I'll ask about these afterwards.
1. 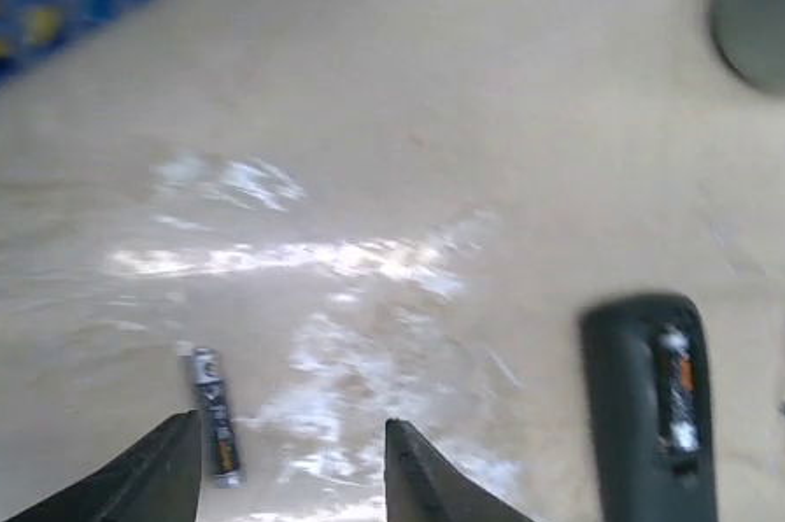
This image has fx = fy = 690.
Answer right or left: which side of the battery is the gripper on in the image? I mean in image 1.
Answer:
Right
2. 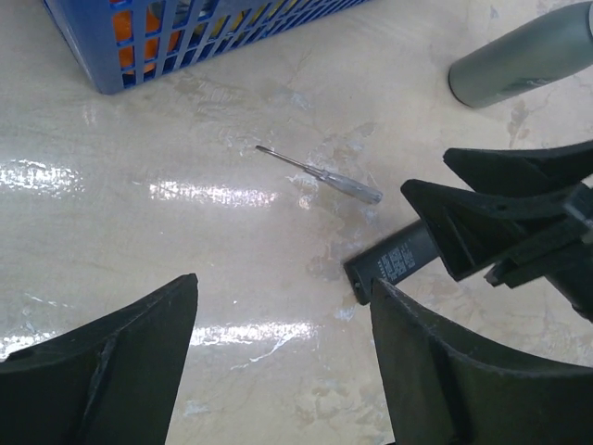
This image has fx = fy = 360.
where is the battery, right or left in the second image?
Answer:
Right
